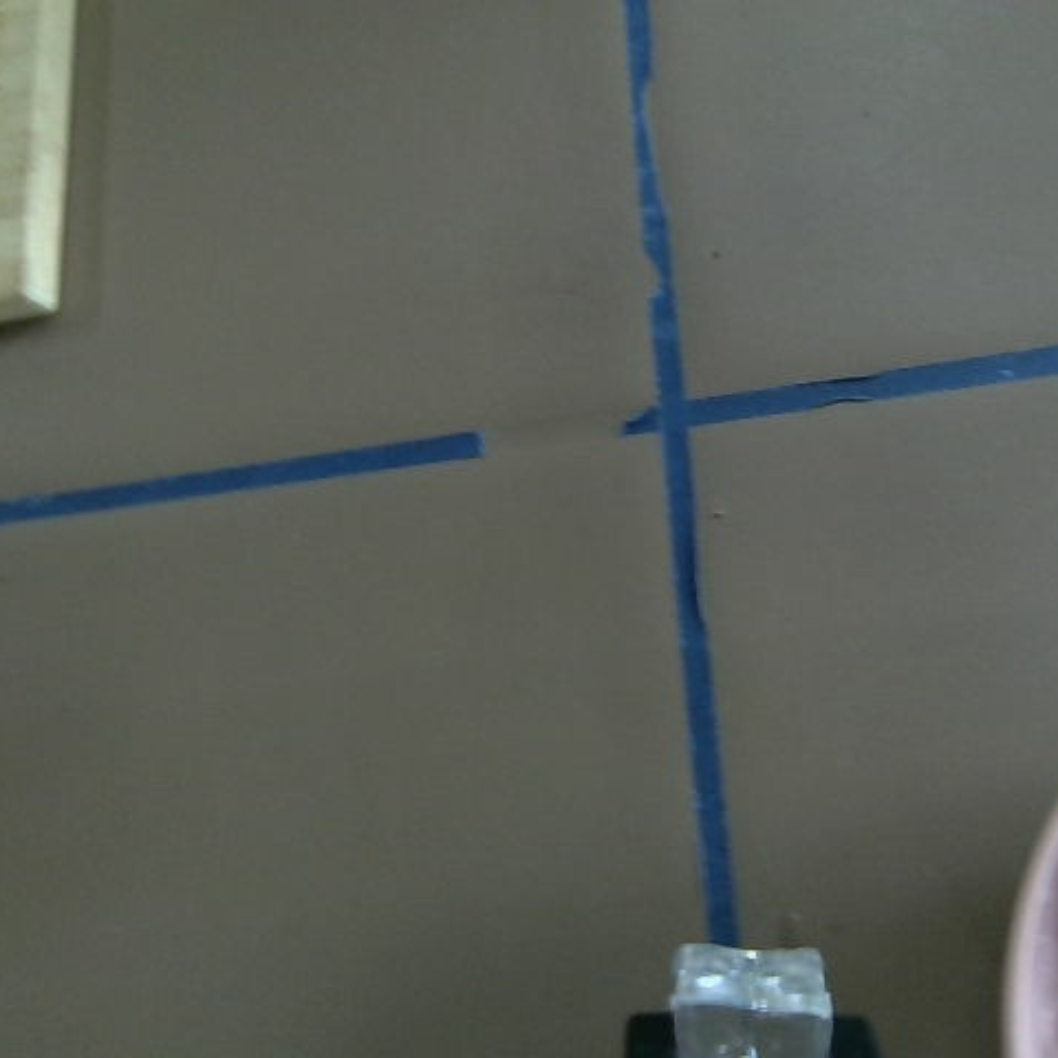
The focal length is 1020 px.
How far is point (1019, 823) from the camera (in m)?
0.31
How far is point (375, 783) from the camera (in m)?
0.36
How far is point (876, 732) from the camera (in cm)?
32.8
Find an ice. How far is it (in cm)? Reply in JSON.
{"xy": [741, 1001], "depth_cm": 14.7}
